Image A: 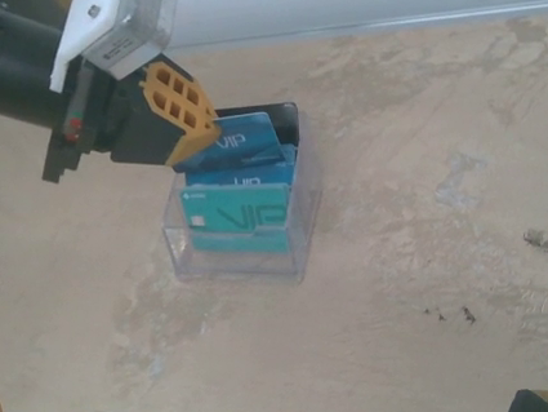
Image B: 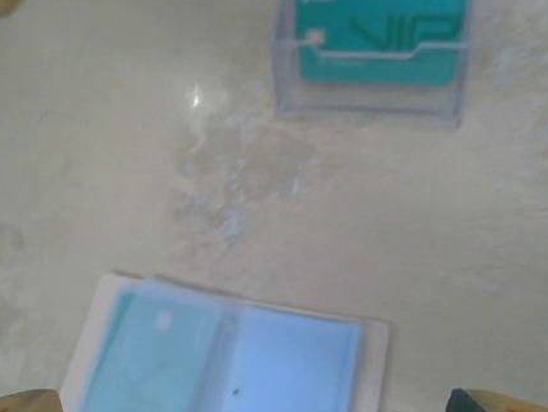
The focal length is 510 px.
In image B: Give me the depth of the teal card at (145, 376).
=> Its depth is about 10.1 in.
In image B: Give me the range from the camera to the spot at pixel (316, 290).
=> Its depth is about 10.4 in.
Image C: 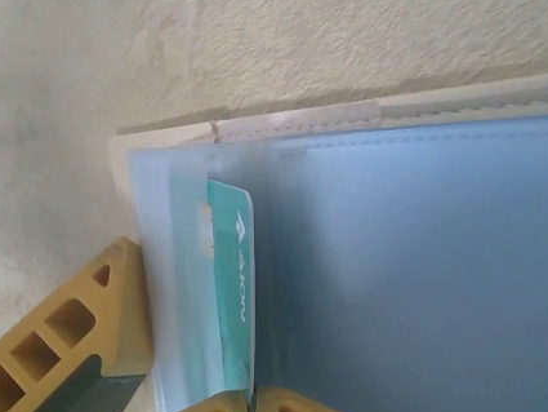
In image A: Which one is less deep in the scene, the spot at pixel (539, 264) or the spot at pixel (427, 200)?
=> The spot at pixel (539, 264) is nearer the lens.
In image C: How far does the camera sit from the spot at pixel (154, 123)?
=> The camera is 5.5 in from the spot at pixel (154, 123).
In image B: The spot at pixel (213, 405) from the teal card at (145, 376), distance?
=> 1.6 in
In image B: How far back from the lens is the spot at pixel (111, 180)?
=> It's 12.6 in away.
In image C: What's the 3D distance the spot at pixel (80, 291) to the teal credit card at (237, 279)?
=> approx 2.1 in
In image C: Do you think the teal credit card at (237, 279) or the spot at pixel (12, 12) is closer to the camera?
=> Going with the teal credit card at (237, 279).
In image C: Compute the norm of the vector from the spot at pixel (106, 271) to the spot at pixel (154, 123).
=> 1.7 in
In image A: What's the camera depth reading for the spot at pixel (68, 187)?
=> Maybe 21.0 in.
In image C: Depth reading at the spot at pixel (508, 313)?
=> The depth is 2.8 in.
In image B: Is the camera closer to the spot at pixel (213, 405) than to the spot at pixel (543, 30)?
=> Yes.
